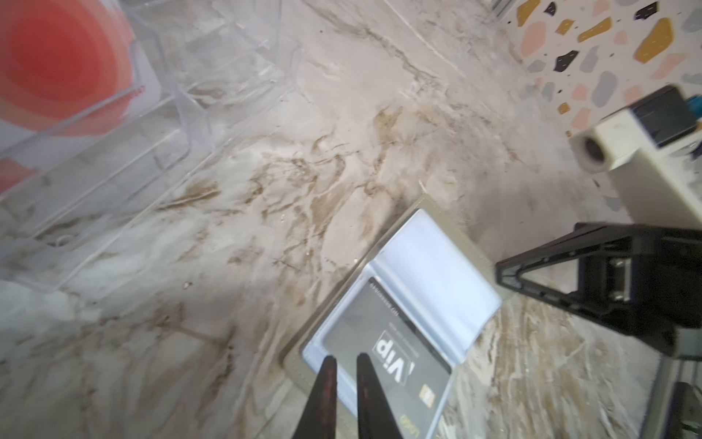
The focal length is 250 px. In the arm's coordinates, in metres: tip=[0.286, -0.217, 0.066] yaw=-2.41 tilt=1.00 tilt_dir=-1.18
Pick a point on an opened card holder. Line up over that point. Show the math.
Opened card holder: at (437, 273)
Spot straight below the gripper: (305, 364)
Gap right in the picture ≈ 0.093 m
Gap up in the picture ≈ 0.055 m
Picture right, in the arm's axes = (cos(yaw), sin(yaw)) = (cos(-2.41), sin(-2.41)) = (-0.744, -0.668)
Picture up, in the arm's axes = (-sin(yaw), cos(yaw)) = (0.668, -0.744)
Move = gap right × picture right + gap up × picture up = 0.093 × (-0.744, -0.668) + 0.055 × (0.668, -0.744) = (-0.032, -0.103) m
Goal = tip + move = (0.286, -0.217) + (-0.032, -0.103) = (0.254, -0.320) m
Length of the move = √((-0.032)² + (-0.103)²) = 0.108 m
Lined up already (within 0.02 m)? 0.108 ≥ 0.02, so no
